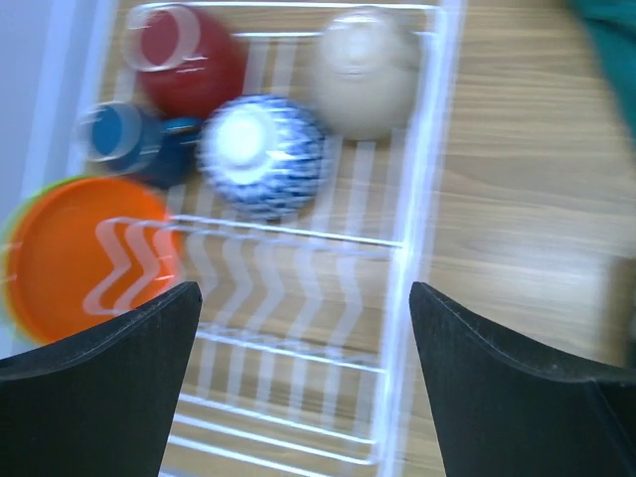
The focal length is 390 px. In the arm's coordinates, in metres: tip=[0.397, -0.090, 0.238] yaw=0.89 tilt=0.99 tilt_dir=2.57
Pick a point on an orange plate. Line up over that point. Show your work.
Orange plate: pixel (56, 263)
Spot straight below the gripper: (355, 288)
Offset right in the image ≈ -0.224 m
Offset up in the image ≈ 0.019 m
Image right, in the arm's axes = (cos(yaw), sin(yaw)) = (cos(0.89), sin(0.89)) = (0.629, 0.777)
Image up, in the arm's axes = (-sin(yaw), cos(yaw)) = (-0.777, 0.629)
Move = offset right × image right + offset up × image up = -0.224 × (0.629, 0.777) + 0.019 × (-0.777, 0.629) = (-0.156, -0.162) m
Target = tip + move = (0.397, -0.090) + (-0.156, -0.162) = (0.241, -0.252) m
Length of the move = √((-0.156)² + (-0.162)²) = 0.225 m
Lined up before the move (within 0.02 m)? 0.225 ≥ 0.02, so no
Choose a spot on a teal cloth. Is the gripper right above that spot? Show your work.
Teal cloth: pixel (608, 19)
Spot straight below the gripper: (355, 288)
Offset right in the image ≈ 0.211 m
Offset up in the image ≈ 0.213 m
Image right, in the arm's axes = (cos(yaw), sin(yaw)) = (cos(0.89), sin(0.89)) = (0.629, 0.777)
Image up, in the arm's axes = (-sin(yaw), cos(yaw)) = (-0.777, 0.629)
Move = offset right × image right + offset up × image up = 0.211 × (0.629, 0.777) + 0.213 × (-0.777, 0.629) = (-0.033, 0.298) m
Target = tip + move = (0.397, -0.090) + (-0.033, 0.298) = (0.364, 0.208) m
Length of the move = √((-0.033)² + 0.298²) = 0.300 m
Lined up (within 0.02 m)? 0.300 ≥ 0.02, so no
